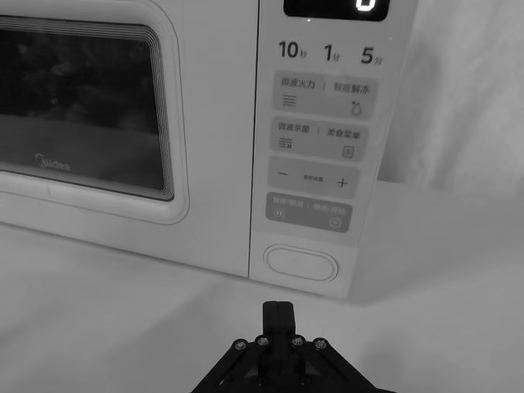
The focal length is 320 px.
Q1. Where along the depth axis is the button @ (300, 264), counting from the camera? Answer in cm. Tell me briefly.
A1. Roughly 24.7 centimetres from the viewpoint.

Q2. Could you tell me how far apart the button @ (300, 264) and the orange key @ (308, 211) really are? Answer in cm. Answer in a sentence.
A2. I get 4.8 centimetres.

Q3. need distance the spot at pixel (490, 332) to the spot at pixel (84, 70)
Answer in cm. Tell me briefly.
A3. About 36.2 centimetres, straight-line.

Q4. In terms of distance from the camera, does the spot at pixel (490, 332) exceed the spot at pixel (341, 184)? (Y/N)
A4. Y

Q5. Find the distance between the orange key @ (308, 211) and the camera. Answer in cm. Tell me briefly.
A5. Roughly 22.3 centimetres.

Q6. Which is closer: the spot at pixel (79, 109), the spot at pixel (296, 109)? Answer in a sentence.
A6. That's the spot at pixel (296, 109).

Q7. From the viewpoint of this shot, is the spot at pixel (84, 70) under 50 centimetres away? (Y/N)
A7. Y

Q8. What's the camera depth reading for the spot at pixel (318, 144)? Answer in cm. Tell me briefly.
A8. Around 19.9 centimetres.

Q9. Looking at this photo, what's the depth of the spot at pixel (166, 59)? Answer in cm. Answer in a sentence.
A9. I'd estimate 19.9 centimetres.

